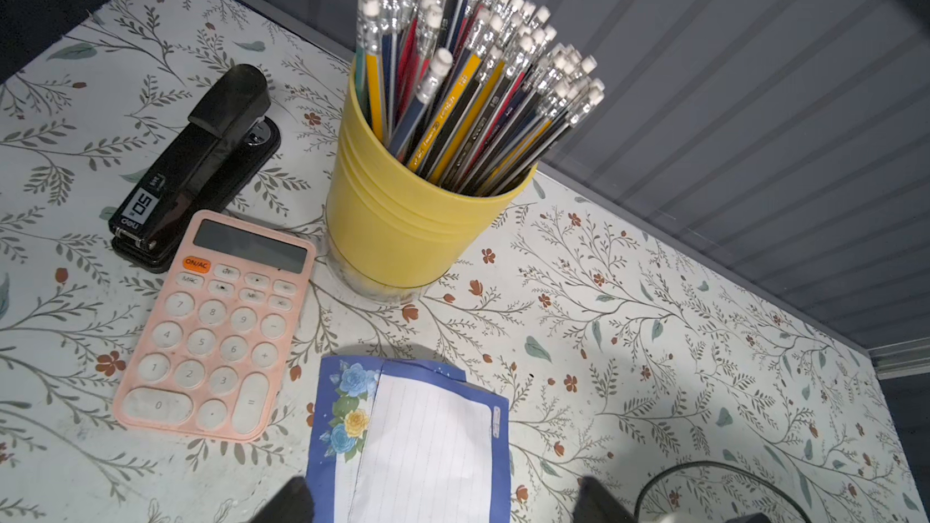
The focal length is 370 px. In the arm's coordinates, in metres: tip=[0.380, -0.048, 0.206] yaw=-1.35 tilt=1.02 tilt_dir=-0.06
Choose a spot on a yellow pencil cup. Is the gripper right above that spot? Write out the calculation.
Yellow pencil cup: at (403, 226)
Spot straight below the gripper: (325, 495)
Gap right in the picture ≈ 0.006 m
Gap up in the picture ≈ 0.123 m
Picture right, in the arm's axes = (cos(yaw), sin(yaw)) = (cos(-1.35), sin(-1.35)) = (0.219, -0.976)
Picture up, in the arm's axes = (-sin(yaw), cos(yaw)) = (0.976, 0.219)
Move = gap right × picture right + gap up × picture up = 0.006 × (0.219, -0.976) + 0.123 × (0.976, 0.219) = (0.121, 0.021) m
Goal = tip + move = (0.380, -0.048) + (0.121, 0.021) = (0.501, -0.027) m
Length of the move = √(0.121² + 0.021²) = 0.123 m
Lined up (within 0.02 m)? 0.123 ≥ 0.02, so no
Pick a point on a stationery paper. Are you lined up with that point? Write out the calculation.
Stationery paper: at (410, 432)
Spot straight below the gripper: (325, 495)
Gap right in the picture ≈ 0.054 m
Gap up in the picture ≈ 0.038 m
Picture right, in the arm's axes = (cos(yaw), sin(yaw)) = (cos(-1.35), sin(-1.35)) = (0.219, -0.976)
Picture up, in the arm's axes = (-sin(yaw), cos(yaw)) = (0.976, 0.219)
Move = gap right × picture right + gap up × picture up = 0.054 × (0.219, -0.976) + 0.038 × (0.976, 0.219) = (0.049, -0.044) m
Goal = tip + move = (0.380, -0.048) + (0.049, -0.044) = (0.429, -0.092) m
Length of the move = √(0.049² + (-0.044)²) = 0.066 m
Lined up (within 0.02 m)? 0.066 ≥ 0.02, so no
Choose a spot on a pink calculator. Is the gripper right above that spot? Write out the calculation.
Pink calculator: at (203, 377)
Spot straight below the gripper: (325, 495)
Gap right in the picture ≈ -0.086 m
Gap up in the picture ≈ 0.061 m
Picture right, in the arm's axes = (cos(yaw), sin(yaw)) = (cos(-1.35), sin(-1.35)) = (0.219, -0.976)
Picture up, in the arm's axes = (-sin(yaw), cos(yaw)) = (0.976, 0.219)
Move = gap right × picture right + gap up × picture up = -0.086 × (0.219, -0.976) + 0.061 × (0.976, 0.219) = (0.041, 0.097) m
Goal = tip + move = (0.380, -0.048) + (0.041, 0.097) = (0.421, 0.049) m
Length of the move = √(0.041² + 0.097²) = 0.105 m
Lined up (within 0.02 m)? 0.105 ≥ 0.02, so no
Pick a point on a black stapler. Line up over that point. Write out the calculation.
Black stapler: at (199, 174)
Spot straight below the gripper: (325, 495)
Gap right in the picture ≈ -0.115 m
Gap up in the picture ≈ 0.181 m
Picture right, in the arm's axes = (cos(yaw), sin(yaw)) = (cos(-1.35), sin(-1.35)) = (0.219, -0.976)
Picture up, in the arm's axes = (-sin(yaw), cos(yaw)) = (0.976, 0.219)
Move = gap right × picture right + gap up × picture up = -0.115 × (0.219, -0.976) + 0.181 × (0.976, 0.219) = (0.151, 0.152) m
Goal = tip + move = (0.380, -0.048) + (0.151, 0.152) = (0.531, 0.104) m
Length of the move = √(0.151² + 0.152²) = 0.214 m
Lined up to begin with (within 0.02 m)? 0.214 ≥ 0.02, so no
